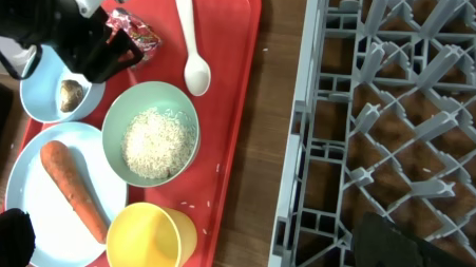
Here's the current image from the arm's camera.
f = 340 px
Answer right or left: where is the red wrapper relative to the carrot in the photo?
right
Would the gripper fingertips overshoot the carrot given a forward move of 20 cm?
No.
With respect to the image's vertical axis, is the red wrapper displaced down or up from the carrot?
up
i'm wondering: would 70 cm forward take the fingertips past the red wrapper?
Yes.
